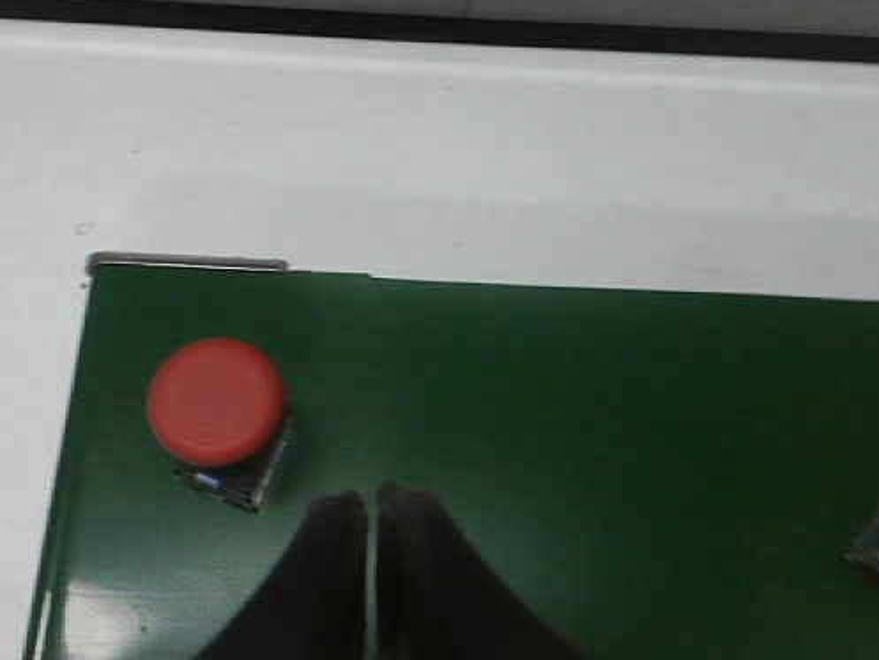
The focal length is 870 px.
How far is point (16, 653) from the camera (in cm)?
36.0
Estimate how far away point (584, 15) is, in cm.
45.2
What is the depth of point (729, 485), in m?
0.323
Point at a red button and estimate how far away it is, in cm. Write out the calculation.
Position in the image: (216, 395)
Edges: (147, 402), (283, 402)
Size in pixels = 283 − 147 = 136 px
Actual size ≈ 3.9 cm
Depth = focal length × actual size ÷ size in pixels = 870 × 3.9 ÷ 136 = 24.9 cm
